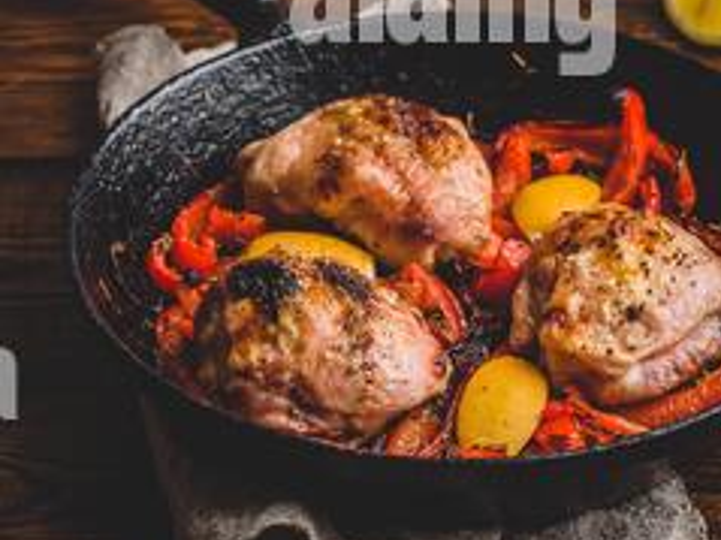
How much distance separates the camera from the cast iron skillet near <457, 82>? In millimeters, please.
Looks like 1069 millimeters.
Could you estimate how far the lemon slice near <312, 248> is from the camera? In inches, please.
About 38.4 inches.
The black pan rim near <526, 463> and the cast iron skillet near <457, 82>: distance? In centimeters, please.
About 24.2 centimeters, straight-line.
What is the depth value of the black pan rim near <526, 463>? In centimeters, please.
Looks like 85.3 centimeters.
